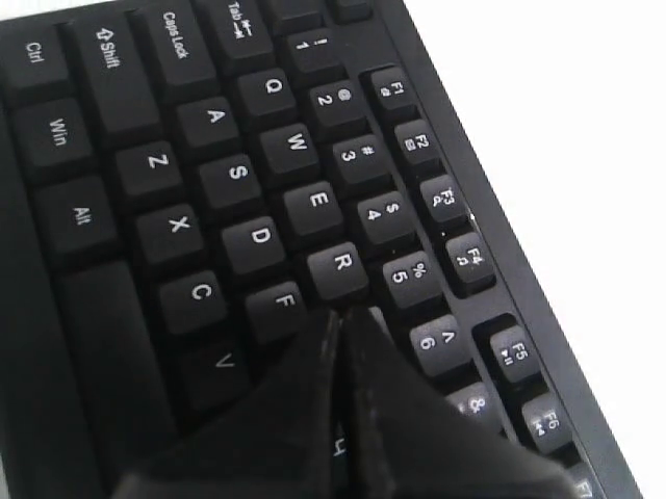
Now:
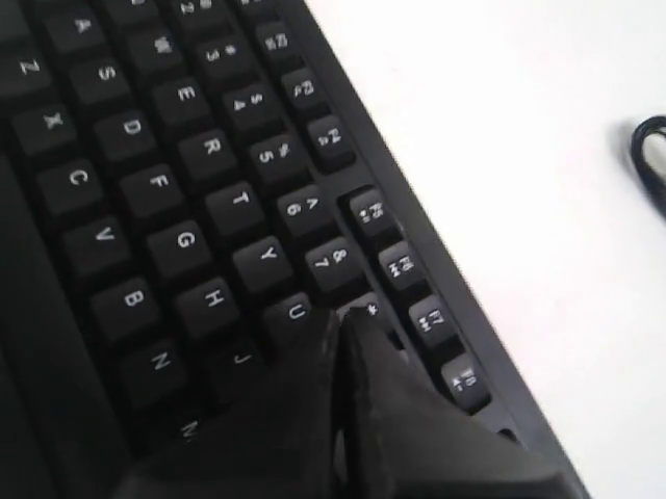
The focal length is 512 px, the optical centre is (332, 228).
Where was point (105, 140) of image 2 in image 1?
[232, 249]
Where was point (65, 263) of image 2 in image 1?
[180, 392]
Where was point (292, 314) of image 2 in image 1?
hidden
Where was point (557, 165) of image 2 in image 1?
out of view
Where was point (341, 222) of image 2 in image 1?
[478, 360]
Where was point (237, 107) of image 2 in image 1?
[373, 215]
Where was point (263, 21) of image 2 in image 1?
[406, 111]
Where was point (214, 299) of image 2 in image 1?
[337, 449]
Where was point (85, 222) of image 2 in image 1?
[204, 344]
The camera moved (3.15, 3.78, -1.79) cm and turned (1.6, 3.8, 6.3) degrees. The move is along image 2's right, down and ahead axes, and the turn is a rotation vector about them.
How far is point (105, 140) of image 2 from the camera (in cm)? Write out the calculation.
In image 1: (232, 249)
Lens distortion: small
Corrected for the turn = (232, 249) rotated by (-1.6, -3.8, -6.3) degrees = (200, 277)
Shift in y = 277 - 140 = 137 px
Pixels from centre = 277 - 228 = 49 px
Depth = (focal length * move down - pixels from centre * move ahead) / shift = (512 * 3.78 - 49 * (-1.79)) / 137 = (1935.36 - (-87.71)) / 137 = 2023.07 / 137 = 14.8 cm
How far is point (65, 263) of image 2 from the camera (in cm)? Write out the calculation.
In image 1: (180, 392)
Lens distortion: small
Corrected for the turn = (180, 392) rotated by (-1.6, -3.8, -6.3) degrees = (161, 430)
Shift in y = 430 - 263 = 167 px
Pixels from centre = 430 - 228 = 202 px
Depth = (focal length * move down - pixels from centre * move ahead) / shift = (512 * 3.78 - 202 * (-1.79)) / 167 = (1935.36 - (-361.58)) / 167 = 2296.94 / 167 = 13.8 cm
